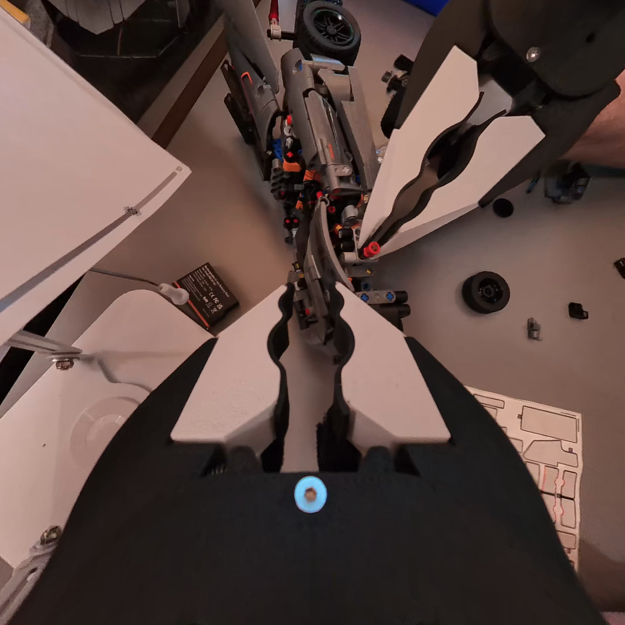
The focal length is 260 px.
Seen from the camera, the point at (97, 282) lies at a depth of 25.6 cm.
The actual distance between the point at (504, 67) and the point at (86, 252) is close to 20.2 cm.
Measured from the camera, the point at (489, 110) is 32.6 cm away.
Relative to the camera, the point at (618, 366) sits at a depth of 27.6 cm.
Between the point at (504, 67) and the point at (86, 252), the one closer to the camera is the point at (86, 252).
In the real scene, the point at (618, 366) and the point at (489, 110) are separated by 32.9 cm, point to point.
